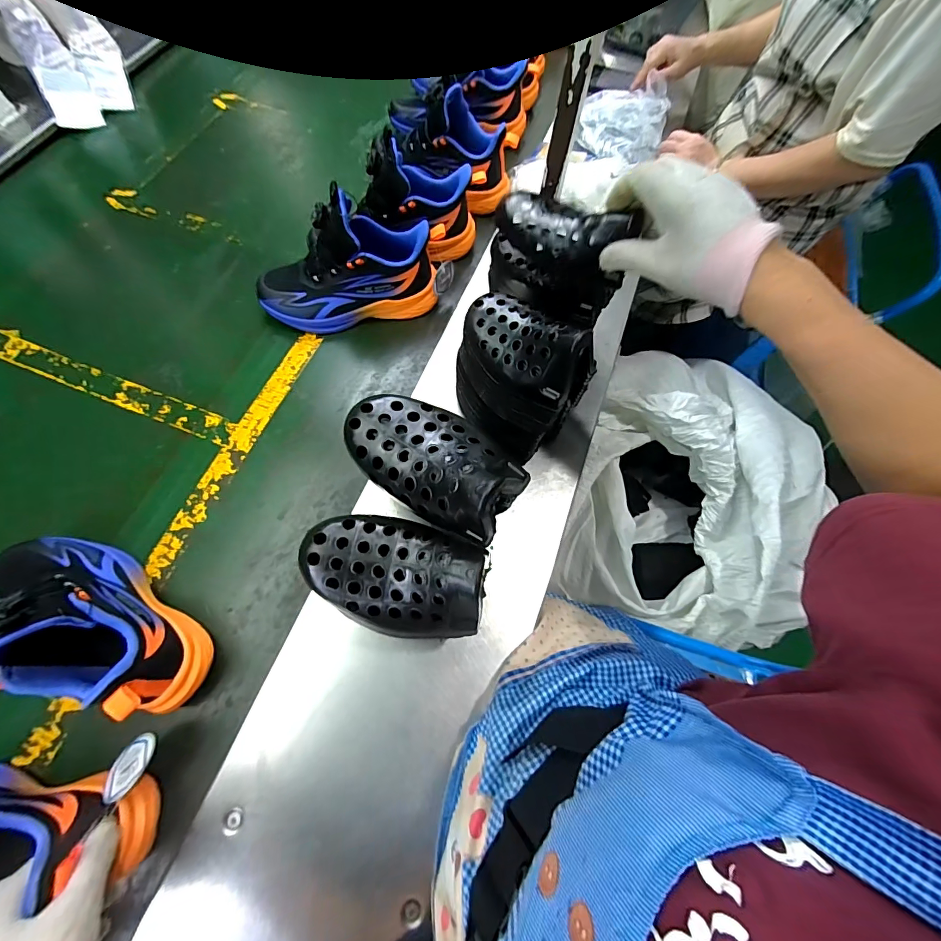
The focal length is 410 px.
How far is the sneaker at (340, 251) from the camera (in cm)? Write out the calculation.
Opposite edges: (257, 284), (438, 284)
Physical span parallel to the image plane ≈ 24.2 cm
Span in pixels = 438 - 257 = 181 px
Distance from the camera = focal length · physical span / span in pixels = 410 · 24.2 / 181 = 54.8 cm
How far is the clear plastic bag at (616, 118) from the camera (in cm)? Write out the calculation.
Opposite edges: (578, 121), (667, 121)
Physical span parallel to the image plane ≈ 16.0 cm
Span in pixels = 667 - 578 = 89 px
Distance from the camera = focal length · physical span / span in pixels = 410 · 16.0 / 89 = 73.7 cm
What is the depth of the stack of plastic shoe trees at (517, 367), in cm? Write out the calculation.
Opposite edges: (577, 327), (521, 463)
Physical span parallel to the image plane ≈ 15.9 cm
Span in pixels = √((577 - 521)² + (463 - 327)²) = 147 px
Distance from the camera = focal length · physical span / span in pixels = 410 · 15.9 / 147 = 44.3 cm
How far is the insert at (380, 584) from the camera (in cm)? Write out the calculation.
Opposite edges: (297, 559), (483, 589)
Physical span parallel to the image plane ≈ 14.3 cm
Span in pixels = √((483 - 297)² + (589 - 559)²) = 188 px
Distance from the camera = focal length · physical span / span in pixels = 410 · 14.3 / 188 = 31.2 cm
